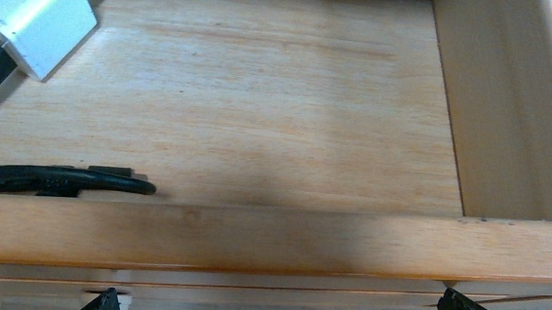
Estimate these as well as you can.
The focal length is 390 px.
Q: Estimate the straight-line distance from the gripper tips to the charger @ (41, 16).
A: 7.2in
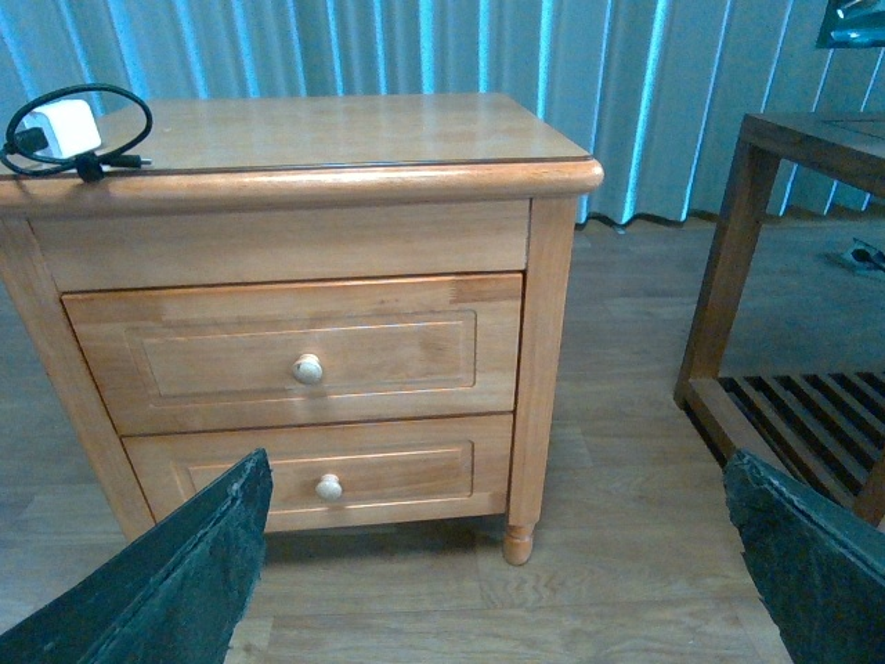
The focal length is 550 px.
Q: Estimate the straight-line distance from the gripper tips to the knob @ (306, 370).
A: 15.0in
